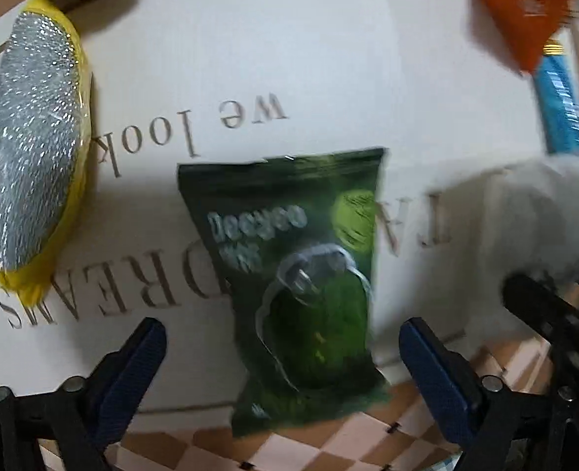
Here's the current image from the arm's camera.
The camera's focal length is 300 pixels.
1. Estimate the distance between the camera and the desk near (280, 61).
3.8 in
2. I want to know how far point (405, 137) is from the camera.
4.4 in
3. How much distance separates the camera from point (153, 246)?
4.3 in
4. What's the z-distance of point (163, 432) from the camera?
5.6 in
5. Say the depth of point (531, 166).
5.0 in
